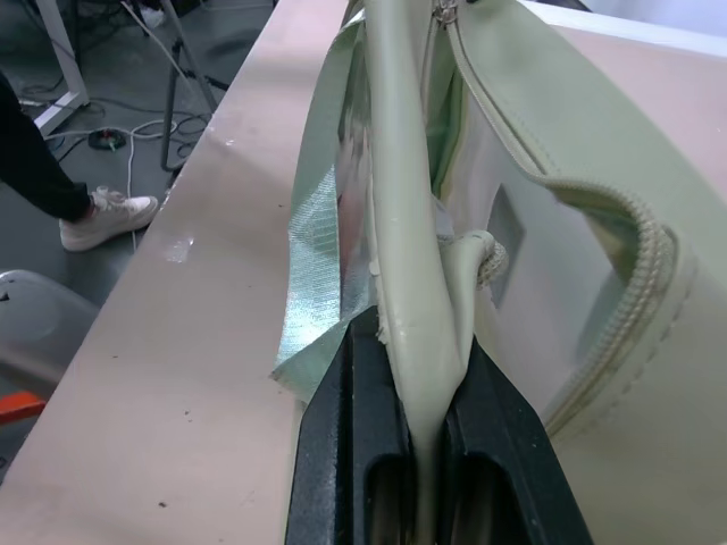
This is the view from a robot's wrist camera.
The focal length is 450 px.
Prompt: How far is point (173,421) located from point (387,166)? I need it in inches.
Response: Close to 6.2 inches.

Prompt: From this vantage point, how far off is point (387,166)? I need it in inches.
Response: I'd estimate 3.3 inches.

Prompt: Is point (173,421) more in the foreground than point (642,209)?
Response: No.

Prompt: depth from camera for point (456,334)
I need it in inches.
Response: The depth is 2.8 inches.

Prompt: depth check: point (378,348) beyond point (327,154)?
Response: No.

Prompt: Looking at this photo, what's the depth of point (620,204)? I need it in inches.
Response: It's roughly 2.9 inches from the lens.

